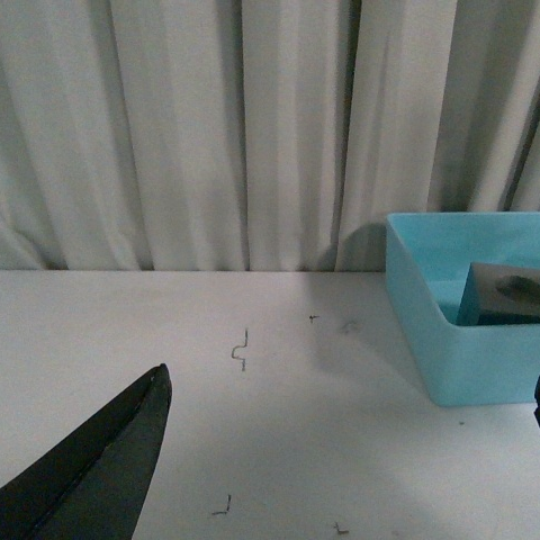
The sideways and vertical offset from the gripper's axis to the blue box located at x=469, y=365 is 13.9 centimetres right and 19.7 centimetres down.
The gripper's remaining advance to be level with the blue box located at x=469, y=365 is 22.7 centimetres.
